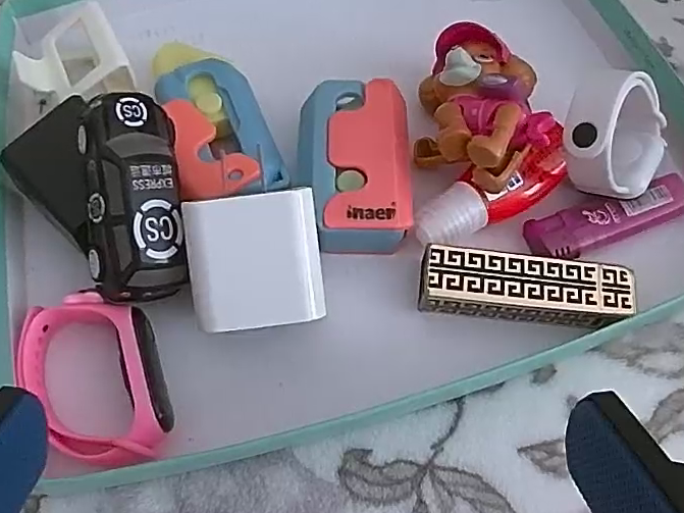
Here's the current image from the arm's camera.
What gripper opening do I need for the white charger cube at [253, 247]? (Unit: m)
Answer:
Close to 0.041 metres.
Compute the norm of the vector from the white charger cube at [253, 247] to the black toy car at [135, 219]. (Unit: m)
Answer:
About 0.039 metres, straight-line.
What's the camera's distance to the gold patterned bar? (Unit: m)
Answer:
0.209 metres.
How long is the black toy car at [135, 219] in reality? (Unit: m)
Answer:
Around 0.072 metres, longest side.
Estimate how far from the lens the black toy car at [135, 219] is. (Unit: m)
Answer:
0.194 metres.
